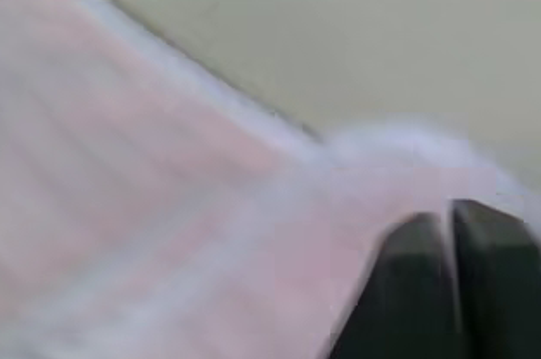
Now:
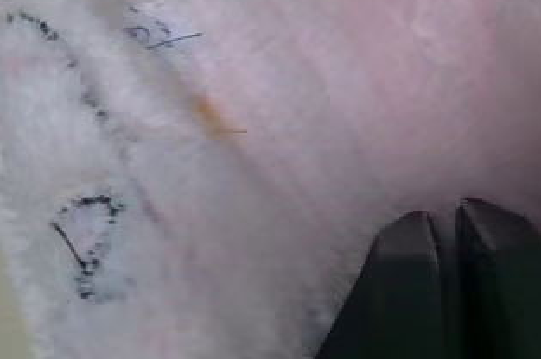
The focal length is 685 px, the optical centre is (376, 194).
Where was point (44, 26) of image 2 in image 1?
out of view
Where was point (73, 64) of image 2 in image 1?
out of view
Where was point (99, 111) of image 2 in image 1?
out of view
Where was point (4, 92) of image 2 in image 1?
out of view
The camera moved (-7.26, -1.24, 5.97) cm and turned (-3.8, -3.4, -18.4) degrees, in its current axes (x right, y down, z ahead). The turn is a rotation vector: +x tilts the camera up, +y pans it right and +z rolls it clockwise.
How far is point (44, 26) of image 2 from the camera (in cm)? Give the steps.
In image 1: out of view, so can't triangulate
Depth ≈ 9.4 cm
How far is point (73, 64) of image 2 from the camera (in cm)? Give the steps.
In image 1: out of view, so can't triangulate
Depth ≈ 9.1 cm
